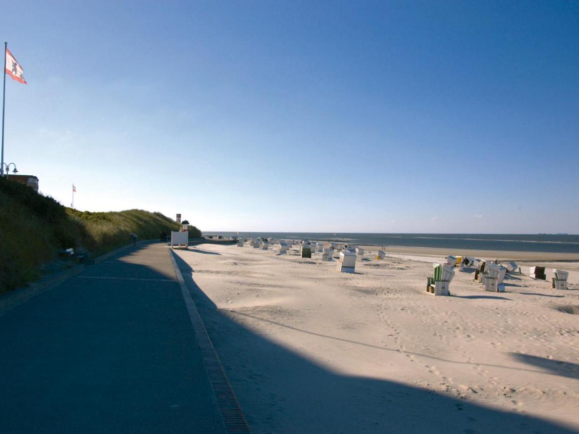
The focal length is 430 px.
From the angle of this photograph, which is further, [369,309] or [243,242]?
[243,242]

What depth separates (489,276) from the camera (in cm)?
1486

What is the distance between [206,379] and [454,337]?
5.86 metres

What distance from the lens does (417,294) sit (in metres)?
13.4

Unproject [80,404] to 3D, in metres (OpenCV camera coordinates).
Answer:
(-1.68, 1.50, 3.37)

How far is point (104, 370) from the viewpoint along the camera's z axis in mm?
4179

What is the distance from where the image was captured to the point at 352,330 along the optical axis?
8.27 metres

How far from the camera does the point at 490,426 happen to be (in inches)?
176

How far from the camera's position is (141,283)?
10290 millimetres

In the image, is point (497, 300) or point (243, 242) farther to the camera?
point (243, 242)

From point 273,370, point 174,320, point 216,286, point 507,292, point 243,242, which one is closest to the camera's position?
point 273,370

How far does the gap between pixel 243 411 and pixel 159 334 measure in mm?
2352

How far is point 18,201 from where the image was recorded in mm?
13149

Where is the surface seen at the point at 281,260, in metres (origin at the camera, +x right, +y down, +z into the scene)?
(-0.50, 2.55, 24.81)

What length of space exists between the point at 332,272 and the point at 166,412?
53.2ft

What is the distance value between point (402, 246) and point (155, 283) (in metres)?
60.9

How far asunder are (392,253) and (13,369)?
4318 centimetres

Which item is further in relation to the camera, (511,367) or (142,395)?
(511,367)

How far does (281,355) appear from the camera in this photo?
628 centimetres

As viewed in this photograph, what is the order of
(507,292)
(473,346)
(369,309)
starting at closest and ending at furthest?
(473,346), (369,309), (507,292)

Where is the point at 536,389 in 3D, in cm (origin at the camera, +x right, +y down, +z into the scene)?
(330, 230, 574)

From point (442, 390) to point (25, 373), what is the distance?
471cm

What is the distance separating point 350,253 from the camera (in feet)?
65.2
